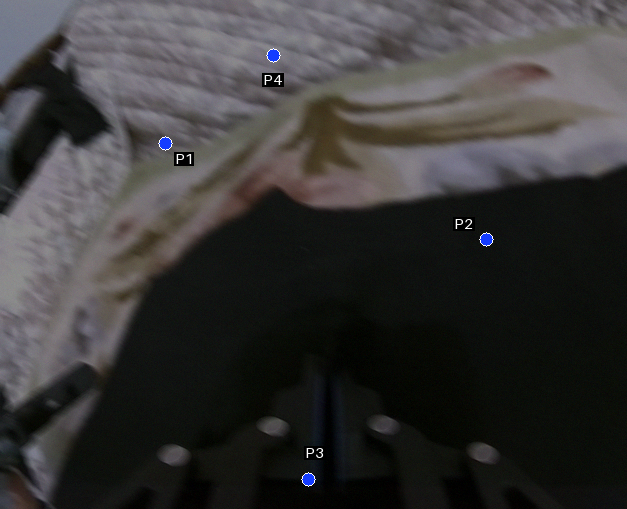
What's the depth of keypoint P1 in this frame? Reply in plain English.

Keypoint P1 has a depth from the camera of 51.0 cm.

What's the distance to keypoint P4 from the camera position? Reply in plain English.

Judging by eye, keypoint P4 is 37.8 cm from the camera.

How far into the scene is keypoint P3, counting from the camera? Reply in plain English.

Looking through the camera, keypoint P3 is about 5.8 cm away.

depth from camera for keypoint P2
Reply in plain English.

Measured from the camera, keypoint P2 is 12.0 cm away.

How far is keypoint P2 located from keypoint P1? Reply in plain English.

Taking depth into account, keypoint P2 and keypoint P1 are 55.3 cm apart.

